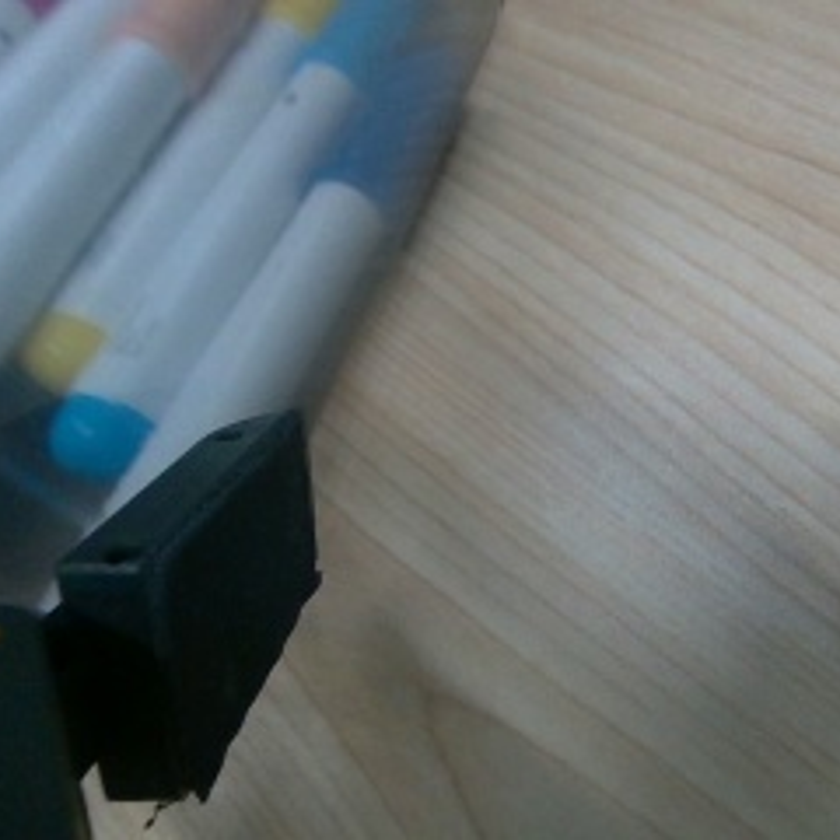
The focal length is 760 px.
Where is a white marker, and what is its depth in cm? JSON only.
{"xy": [103, 292], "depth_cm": 12.3}
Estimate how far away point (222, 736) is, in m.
0.071
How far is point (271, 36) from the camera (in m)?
0.152
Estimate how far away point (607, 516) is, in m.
0.119
